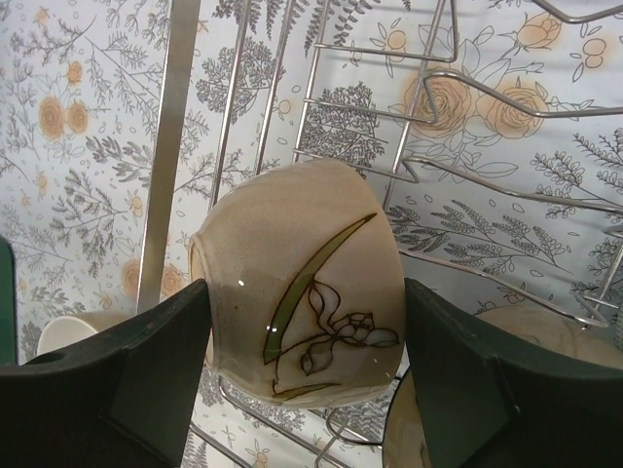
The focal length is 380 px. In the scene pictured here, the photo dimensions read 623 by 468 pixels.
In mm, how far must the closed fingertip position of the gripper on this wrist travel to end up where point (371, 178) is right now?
112

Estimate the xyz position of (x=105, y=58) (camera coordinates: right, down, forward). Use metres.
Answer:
(-0.177, -0.153, 0.324)

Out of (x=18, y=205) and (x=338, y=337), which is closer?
(x=338, y=337)

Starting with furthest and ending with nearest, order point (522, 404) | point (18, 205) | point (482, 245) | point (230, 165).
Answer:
point (18, 205) → point (230, 165) → point (482, 245) → point (522, 404)

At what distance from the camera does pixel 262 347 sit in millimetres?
127

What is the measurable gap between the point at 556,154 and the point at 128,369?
21.2 cm

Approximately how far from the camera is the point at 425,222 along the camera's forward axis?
228 mm

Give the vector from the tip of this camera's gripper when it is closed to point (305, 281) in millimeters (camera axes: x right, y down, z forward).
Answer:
(-1, -5, -25)

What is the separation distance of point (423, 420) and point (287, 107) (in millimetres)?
206

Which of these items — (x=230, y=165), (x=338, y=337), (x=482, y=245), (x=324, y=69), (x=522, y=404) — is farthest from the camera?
(x=230, y=165)

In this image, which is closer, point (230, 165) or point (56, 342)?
point (230, 165)

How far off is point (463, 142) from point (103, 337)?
0.20m

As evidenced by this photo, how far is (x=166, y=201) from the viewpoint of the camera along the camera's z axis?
0.18 metres

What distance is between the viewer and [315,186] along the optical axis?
0.14 m

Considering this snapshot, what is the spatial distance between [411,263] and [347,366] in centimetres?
11.8

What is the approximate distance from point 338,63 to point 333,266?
0.16 meters

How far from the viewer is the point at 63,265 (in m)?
0.39

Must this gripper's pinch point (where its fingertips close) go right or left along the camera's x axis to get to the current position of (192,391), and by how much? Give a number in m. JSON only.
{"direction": "left", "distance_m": 0.036}

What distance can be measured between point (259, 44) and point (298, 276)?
0.653 feet

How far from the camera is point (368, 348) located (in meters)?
0.13

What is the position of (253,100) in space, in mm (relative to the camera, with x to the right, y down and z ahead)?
(-41, -96, 266)

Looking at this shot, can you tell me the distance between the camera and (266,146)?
0.877 feet

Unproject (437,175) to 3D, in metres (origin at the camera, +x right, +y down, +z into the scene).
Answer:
(0.073, -0.037, 0.221)

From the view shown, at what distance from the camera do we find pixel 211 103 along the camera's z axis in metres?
0.28

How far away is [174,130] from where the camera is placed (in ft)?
0.55

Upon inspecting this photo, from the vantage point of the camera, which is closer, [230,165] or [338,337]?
[338,337]

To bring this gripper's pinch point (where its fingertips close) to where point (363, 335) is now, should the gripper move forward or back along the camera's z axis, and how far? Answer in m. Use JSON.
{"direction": "back", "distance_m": 0.019}
